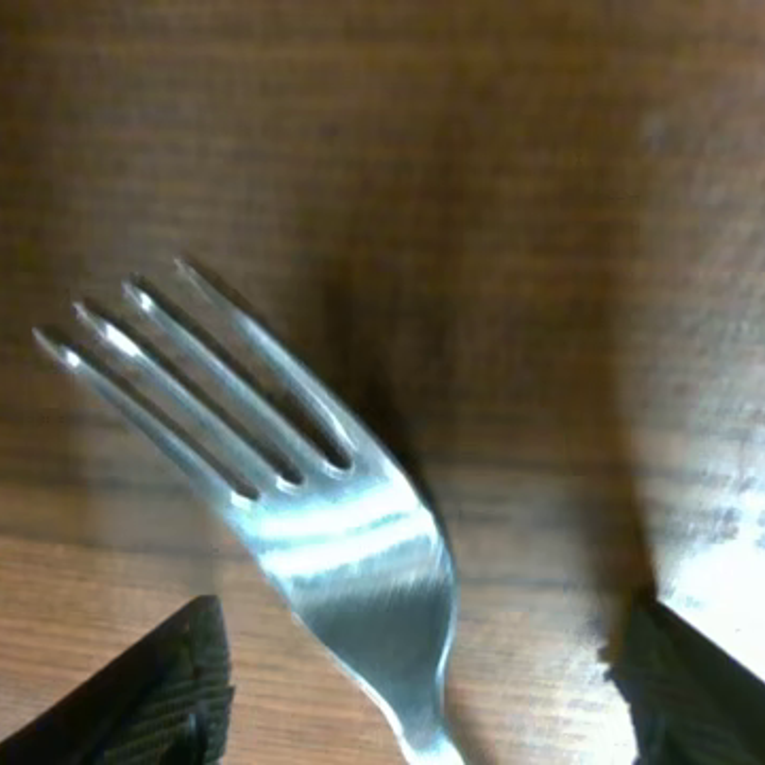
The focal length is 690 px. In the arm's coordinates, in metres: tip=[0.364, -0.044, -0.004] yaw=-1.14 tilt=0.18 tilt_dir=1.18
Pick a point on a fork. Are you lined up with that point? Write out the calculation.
Fork: pixel (321, 506)
Going straight down, the gripper lands at: (423, 614)
Gap right in the image ≈ -0.014 m
Gap up in the image ≈ 0.016 m
Image right, in the arm's axes = (cos(yaw), sin(yaw)) = (cos(-1.14), sin(-1.14)) = (0.418, -0.909)
Image up, in the arm's axes = (-sin(yaw), cos(yaw)) = (0.909, 0.418)
Move = gap right × image right + gap up × image up = -0.014 × (0.418, -0.909) + 0.016 × (0.909, 0.418) = (0.009, 0.019) m
New position = tip + move = (0.364, -0.044) + (0.009, 0.019) = (0.373, -0.025) m
Length of the move = √(0.009² + 0.019²) = 0.021 m
Lined up (within 0.02 m)? 0.021 ≥ 0.02, so no
